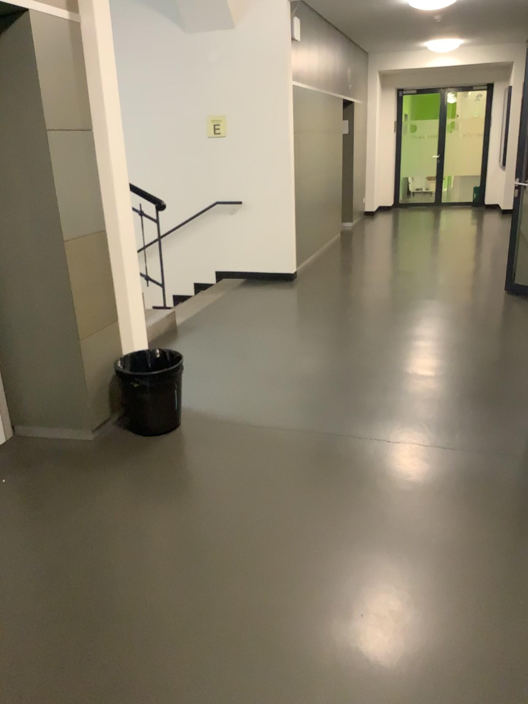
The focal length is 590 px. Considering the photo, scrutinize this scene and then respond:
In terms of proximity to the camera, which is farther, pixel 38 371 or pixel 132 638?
pixel 38 371

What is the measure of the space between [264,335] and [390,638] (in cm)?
314

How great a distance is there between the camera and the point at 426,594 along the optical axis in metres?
2.03

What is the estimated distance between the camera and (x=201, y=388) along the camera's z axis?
385cm

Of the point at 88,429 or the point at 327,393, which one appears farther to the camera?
the point at 327,393

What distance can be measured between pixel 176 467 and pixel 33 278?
3.90ft

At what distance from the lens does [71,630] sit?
194 centimetres

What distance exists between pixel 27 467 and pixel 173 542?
1051 mm

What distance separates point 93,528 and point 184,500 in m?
0.40

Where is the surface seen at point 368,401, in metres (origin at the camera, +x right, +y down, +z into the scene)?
(0.64, 0.34, 3.55)

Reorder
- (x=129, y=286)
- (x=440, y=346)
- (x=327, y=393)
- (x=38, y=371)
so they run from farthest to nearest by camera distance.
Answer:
(x=440, y=346), (x=327, y=393), (x=129, y=286), (x=38, y=371)

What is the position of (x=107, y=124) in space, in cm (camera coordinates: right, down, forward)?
(-81, -114, 306)

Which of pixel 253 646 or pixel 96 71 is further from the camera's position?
pixel 96 71

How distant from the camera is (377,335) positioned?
4.68 metres

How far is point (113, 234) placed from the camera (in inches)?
126

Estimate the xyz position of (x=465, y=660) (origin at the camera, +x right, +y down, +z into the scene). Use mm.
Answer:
(606, 948, 1772)

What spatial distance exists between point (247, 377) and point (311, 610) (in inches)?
84.7

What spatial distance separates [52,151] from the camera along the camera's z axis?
107 inches

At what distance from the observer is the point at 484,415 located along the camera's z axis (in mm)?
3318

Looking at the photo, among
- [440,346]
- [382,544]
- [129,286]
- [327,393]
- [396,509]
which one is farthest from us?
[440,346]

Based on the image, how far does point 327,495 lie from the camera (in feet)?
8.65

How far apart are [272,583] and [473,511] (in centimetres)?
93

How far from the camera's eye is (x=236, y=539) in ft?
7.75
